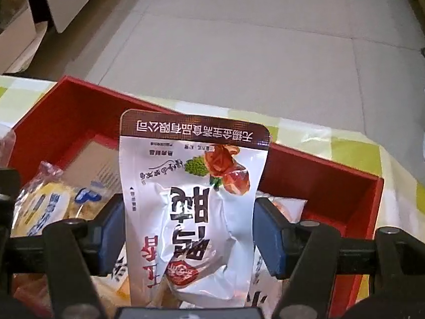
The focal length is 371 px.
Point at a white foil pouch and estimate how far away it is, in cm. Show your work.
Pixel: (193, 205)
Endpoints: (179, 299), (196, 116)
Span in pixels = √((196 − 179)² + (299 − 116)²) = 184 px
Real span ≈ 7.3 cm
Depth = focal length × real span ÷ span in pixels = 371 × 7.3 ÷ 184 = 14.7 cm
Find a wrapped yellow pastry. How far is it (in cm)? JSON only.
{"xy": [50, 205], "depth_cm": 27.4}
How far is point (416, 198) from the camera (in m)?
0.32
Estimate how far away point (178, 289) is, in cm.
13.4
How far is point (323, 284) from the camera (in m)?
0.07
